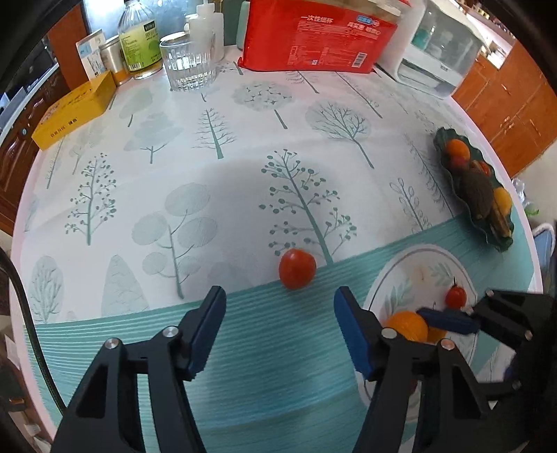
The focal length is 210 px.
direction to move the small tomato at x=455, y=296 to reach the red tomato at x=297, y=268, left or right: left
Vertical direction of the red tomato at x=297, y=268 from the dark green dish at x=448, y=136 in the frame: down
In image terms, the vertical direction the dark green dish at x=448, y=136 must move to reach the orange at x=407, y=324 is down.
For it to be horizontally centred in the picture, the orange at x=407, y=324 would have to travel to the left.
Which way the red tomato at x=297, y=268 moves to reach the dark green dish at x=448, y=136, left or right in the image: right.
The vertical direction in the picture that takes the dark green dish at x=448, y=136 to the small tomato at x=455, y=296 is down.
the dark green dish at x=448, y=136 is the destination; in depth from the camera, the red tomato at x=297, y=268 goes farther
